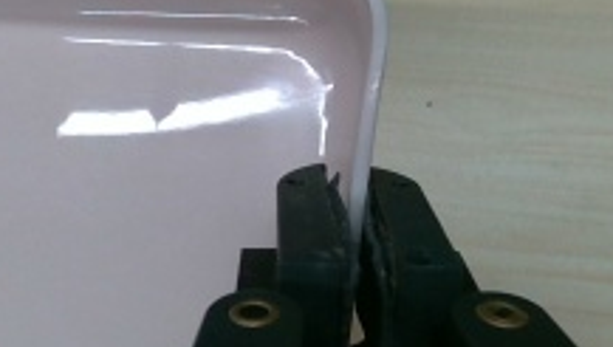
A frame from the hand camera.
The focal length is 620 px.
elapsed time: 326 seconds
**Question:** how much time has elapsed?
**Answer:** 326 seconds

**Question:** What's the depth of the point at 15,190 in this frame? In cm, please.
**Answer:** 18.4 cm or so.

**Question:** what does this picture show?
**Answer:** a black gripper with its two fingers on either side of the rim of a shiny, pale pinkish-white tray.

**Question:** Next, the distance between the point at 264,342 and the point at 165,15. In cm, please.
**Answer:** approx 13.7 cm

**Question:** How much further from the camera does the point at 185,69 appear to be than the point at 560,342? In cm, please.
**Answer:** By about 11.5 cm.

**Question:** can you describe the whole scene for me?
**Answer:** a glossy, pale pinkish tray with a rounded corner takes up the left side, with bright light reflecting off it. a pale wood-grain surface is visible on the right. two black gripper fingers come up from the bottom, one on each side of the tray's edge.

